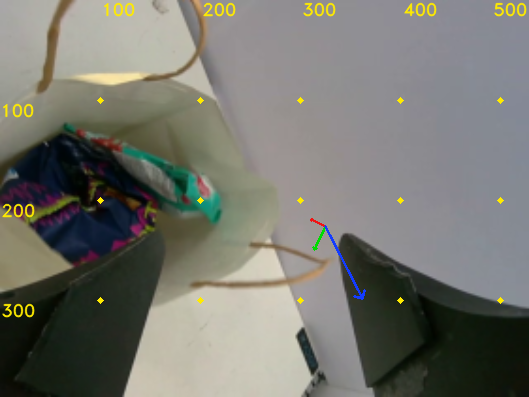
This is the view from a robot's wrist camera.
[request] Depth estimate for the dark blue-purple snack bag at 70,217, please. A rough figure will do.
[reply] The dark blue-purple snack bag at 70,217 is at a depth of 10in.
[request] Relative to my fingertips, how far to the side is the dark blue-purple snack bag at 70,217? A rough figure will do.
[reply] Compared with the fingertips, the dark blue-purple snack bag at 70,217 sits off to the side by 6in to the left.
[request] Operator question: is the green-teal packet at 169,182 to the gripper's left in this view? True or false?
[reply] True
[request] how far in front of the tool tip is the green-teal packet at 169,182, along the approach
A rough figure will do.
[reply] The axial distance from the jaws to the green-teal packet at 169,182 is 5in.
